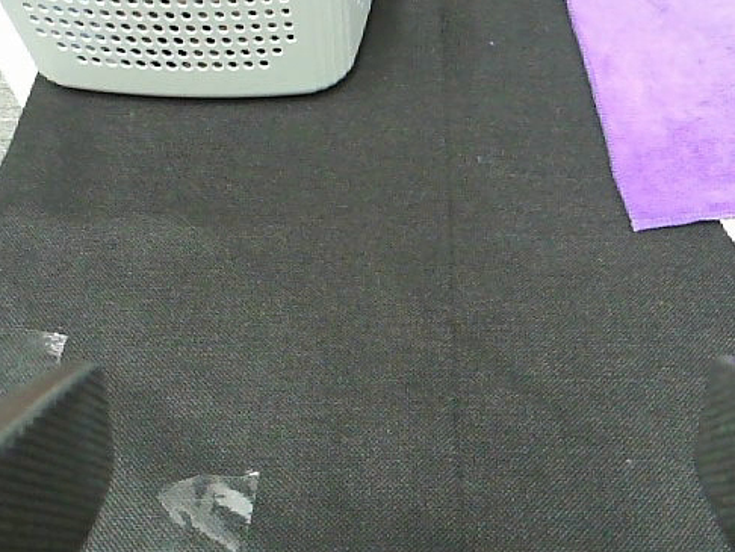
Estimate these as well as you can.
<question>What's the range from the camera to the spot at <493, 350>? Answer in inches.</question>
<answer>13.9 inches from the camera.</answer>
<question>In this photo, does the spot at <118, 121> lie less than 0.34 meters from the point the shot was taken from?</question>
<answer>Nope.</answer>
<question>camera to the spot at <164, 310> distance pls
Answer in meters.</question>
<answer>Looks like 0.374 meters.</answer>
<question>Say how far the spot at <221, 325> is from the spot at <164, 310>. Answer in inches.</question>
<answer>Around 1.2 inches.</answer>
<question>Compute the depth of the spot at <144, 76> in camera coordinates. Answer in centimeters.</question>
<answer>44.1 centimeters, roughly.</answer>
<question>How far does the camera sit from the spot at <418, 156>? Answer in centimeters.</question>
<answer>42.4 centimeters from the camera.</answer>
